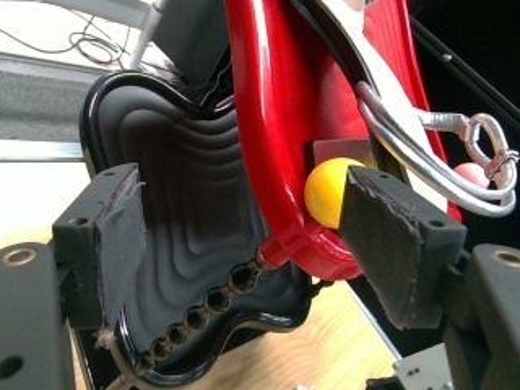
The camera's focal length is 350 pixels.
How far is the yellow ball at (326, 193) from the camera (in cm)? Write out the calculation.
Physical span ≈ 3.0 cm
Opposite edges: (316, 219), (341, 158)
Span in the image = sqrt((341 - 316)^2 + (219 - 158)^2) = 66 px
Distance from the camera = focal length * physical span / span in the image = 350 * 3.0 / 66 = 15.9 cm
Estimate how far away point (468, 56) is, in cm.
102.8
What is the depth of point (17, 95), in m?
1.418
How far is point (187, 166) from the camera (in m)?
0.391
